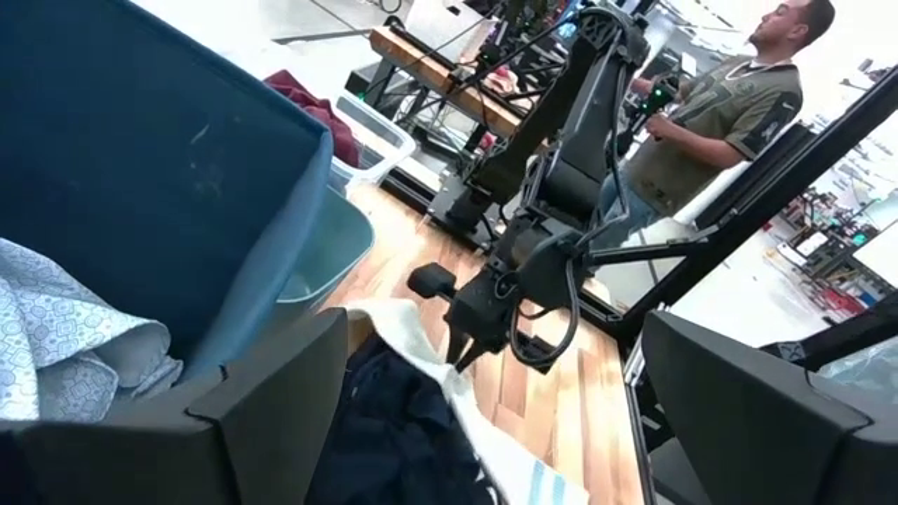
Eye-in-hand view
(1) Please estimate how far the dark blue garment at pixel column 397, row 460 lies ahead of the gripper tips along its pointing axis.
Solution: To be level with the dark blue garment at pixel column 397, row 460, the gripper must still advance 0.226 meters.
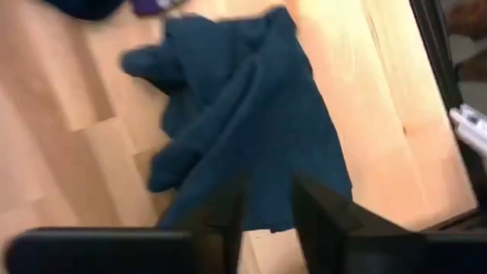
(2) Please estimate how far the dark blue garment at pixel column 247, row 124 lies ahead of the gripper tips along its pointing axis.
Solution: To be level with the dark blue garment at pixel column 247, row 124, the gripper must still advance 0.119 meters.
